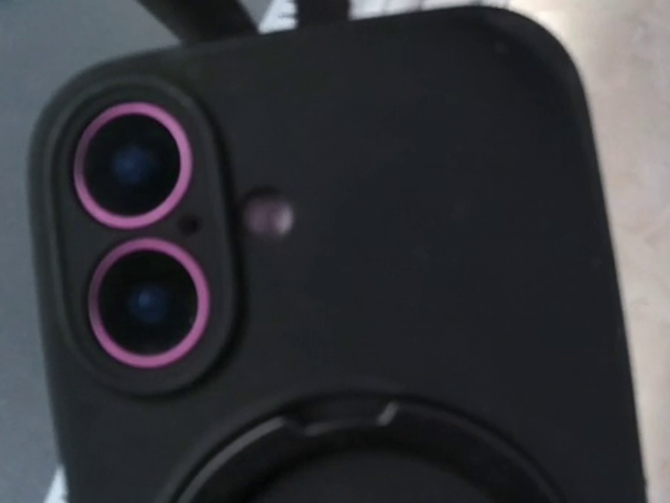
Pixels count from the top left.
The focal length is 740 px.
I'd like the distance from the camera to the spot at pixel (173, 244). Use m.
0.091
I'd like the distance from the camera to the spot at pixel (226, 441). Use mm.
89
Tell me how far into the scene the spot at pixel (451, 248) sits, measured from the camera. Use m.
0.089
